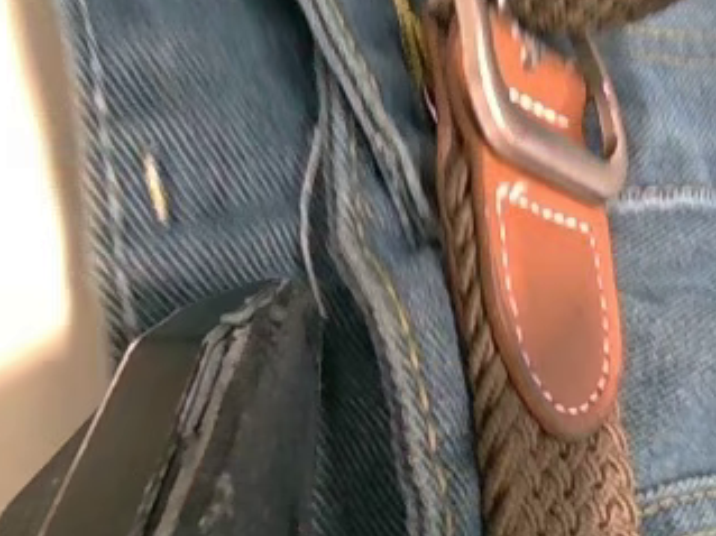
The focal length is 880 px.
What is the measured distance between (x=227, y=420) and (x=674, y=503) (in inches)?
2.91

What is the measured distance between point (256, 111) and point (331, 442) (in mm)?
43

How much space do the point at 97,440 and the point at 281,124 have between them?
0.057m

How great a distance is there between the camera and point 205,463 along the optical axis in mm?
67

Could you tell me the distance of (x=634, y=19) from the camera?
0.121m

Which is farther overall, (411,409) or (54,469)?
(411,409)

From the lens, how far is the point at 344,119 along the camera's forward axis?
0.115 m

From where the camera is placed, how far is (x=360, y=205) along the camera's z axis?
11.1 centimetres

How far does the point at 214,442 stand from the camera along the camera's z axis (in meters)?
0.069

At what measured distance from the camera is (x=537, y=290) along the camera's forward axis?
0.346 feet

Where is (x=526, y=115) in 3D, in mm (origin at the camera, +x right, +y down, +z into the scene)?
(22, -20, 111)

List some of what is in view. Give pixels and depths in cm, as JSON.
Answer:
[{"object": "belt", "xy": [544, 458], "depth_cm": 10.0}]

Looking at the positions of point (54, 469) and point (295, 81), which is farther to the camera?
point (295, 81)

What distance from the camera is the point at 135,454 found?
0.067 m

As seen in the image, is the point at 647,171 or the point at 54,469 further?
the point at 647,171

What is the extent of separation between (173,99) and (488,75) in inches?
1.52

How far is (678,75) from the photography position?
15.4 centimetres

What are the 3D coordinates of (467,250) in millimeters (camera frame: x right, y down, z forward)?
(13, -2, 106)
